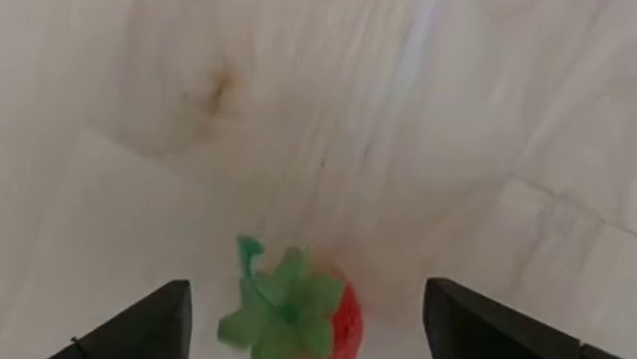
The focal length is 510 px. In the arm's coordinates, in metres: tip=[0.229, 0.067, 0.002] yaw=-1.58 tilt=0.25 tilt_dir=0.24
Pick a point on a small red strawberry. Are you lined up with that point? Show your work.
Small red strawberry: pixel (295, 322)
Going straight down, the gripper lands at: (306, 291)
Error right in the image ≈ -0.002 m
Error up in the image ≈ -0.007 m
Image right, in the arm's axes = (cos(yaw), sin(yaw)) = (cos(-1.58), sin(-1.58)) = (-0.009, -1.000)
Image up, in the arm's axes = (-sin(yaw), cos(yaw)) = (1.000, -0.009)
Move = error right × image right + error up × image up = -0.002 × (-0.009, -1.000) + (-0.007) × (1.000, -0.009) = (-0.007, 0.002) m
Target = tip + move = (0.229, 0.067) + (-0.007, 0.002) = (0.222, 0.069) m
Distance to move = √((-0.007)² + 0.002²) = 0.007 m
Lined up (within 0.02 m)? 0.007 < 0.02, so yes
